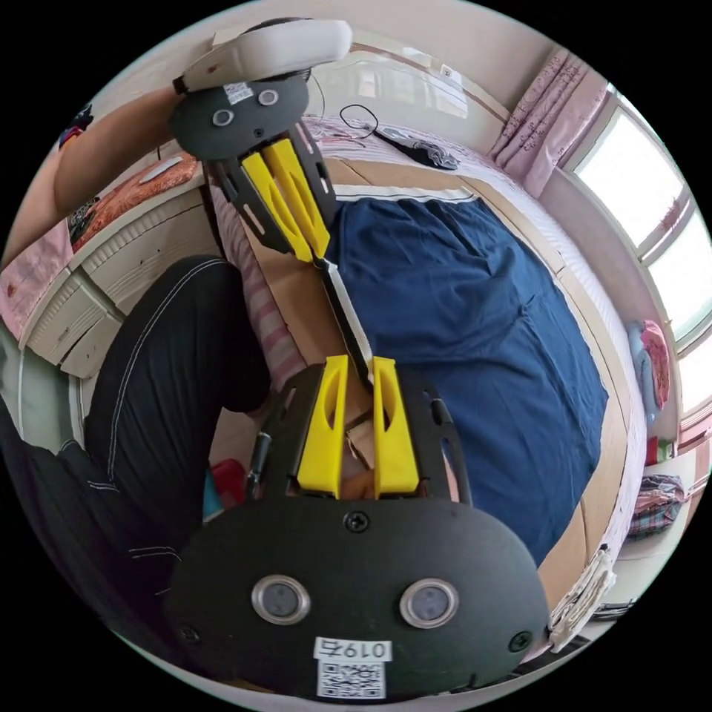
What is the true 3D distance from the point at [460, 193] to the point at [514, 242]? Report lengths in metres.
approx 0.234m
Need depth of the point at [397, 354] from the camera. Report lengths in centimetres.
It's about 25.2cm away.
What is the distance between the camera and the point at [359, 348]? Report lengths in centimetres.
24.1cm, roughly.
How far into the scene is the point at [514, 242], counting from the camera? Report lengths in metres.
Somewhere near 0.478m.
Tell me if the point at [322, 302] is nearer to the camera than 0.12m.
No
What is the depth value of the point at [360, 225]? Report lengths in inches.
Roughly 12.1in from the viewpoint.
